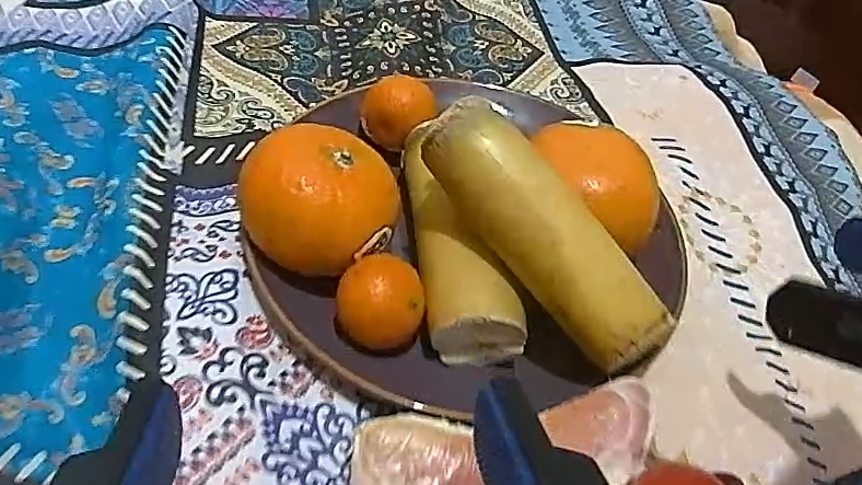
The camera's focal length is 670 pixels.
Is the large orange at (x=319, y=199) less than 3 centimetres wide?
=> no
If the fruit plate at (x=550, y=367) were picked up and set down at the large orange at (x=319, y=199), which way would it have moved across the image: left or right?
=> left
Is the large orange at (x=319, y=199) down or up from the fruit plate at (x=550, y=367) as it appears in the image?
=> up
